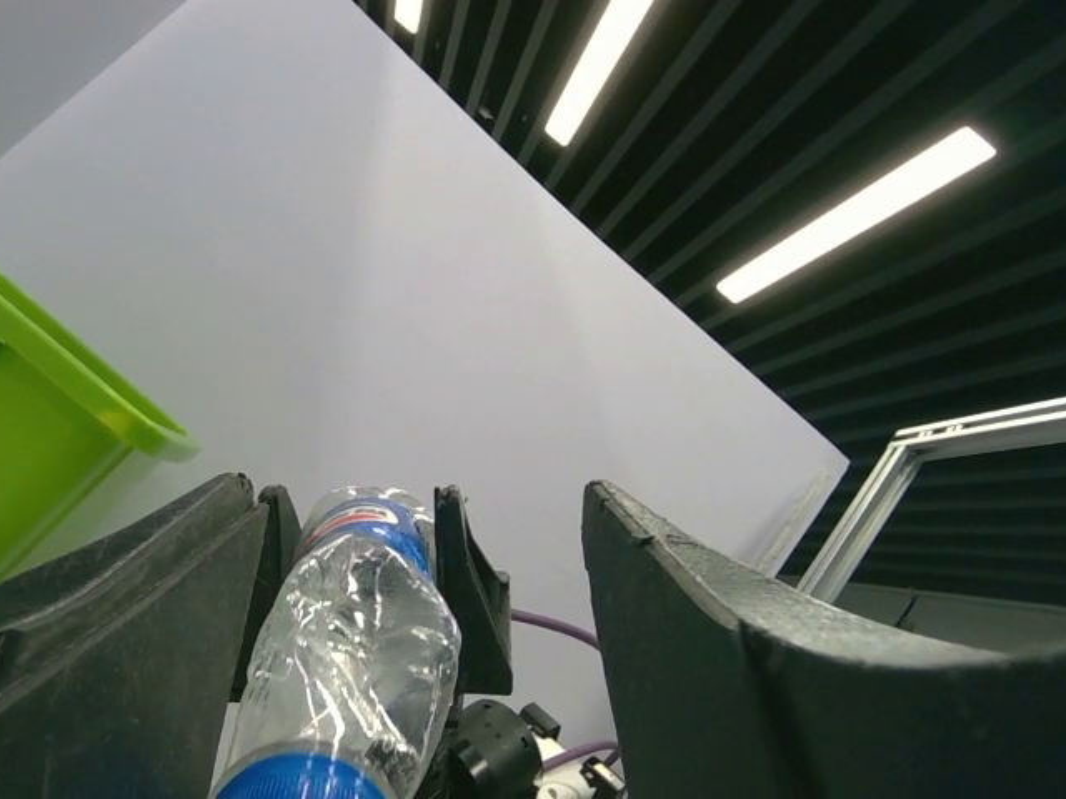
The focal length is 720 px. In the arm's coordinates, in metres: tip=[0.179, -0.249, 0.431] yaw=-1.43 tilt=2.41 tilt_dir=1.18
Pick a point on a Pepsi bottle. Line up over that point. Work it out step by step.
Pepsi bottle: at (347, 666)
Going straight down, the gripper lands at: (266, 671)
Gap right in the picture ≈ 0.010 m
Gap up in the picture ≈ 0.010 m
Picture right, in the arm's axes = (cos(yaw), sin(yaw)) = (cos(-1.43), sin(-1.43)) = (0.140, -0.990)
Picture up, in the arm's axes = (-sin(yaw), cos(yaw)) = (0.990, 0.140)
Move = gap right * picture right + gap up * picture up = 0.010 * (0.140, -0.990) + 0.010 * (0.990, 0.140) = (0.011, -0.009) m
Target = tip + move = (0.179, -0.249) + (0.011, -0.009) = (0.190, -0.258) m
Distance to move = sqrt(0.011^2 + (-0.009)^2) = 0.014 m
Lined up to begin with (within 0.02 m)? 0.014 < 0.02, so yes
